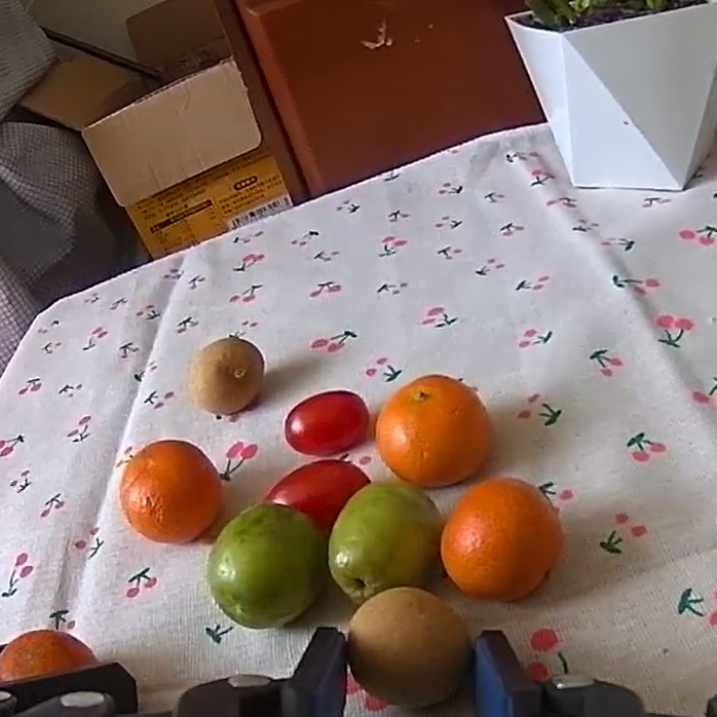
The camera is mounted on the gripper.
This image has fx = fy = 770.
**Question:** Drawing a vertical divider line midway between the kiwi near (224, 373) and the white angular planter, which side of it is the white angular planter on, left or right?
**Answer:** Right.

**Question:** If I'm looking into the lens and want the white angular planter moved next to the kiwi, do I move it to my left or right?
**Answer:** Right.

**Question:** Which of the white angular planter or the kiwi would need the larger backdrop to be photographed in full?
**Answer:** The white angular planter.

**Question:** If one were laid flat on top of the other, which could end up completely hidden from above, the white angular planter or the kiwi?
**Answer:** The kiwi.

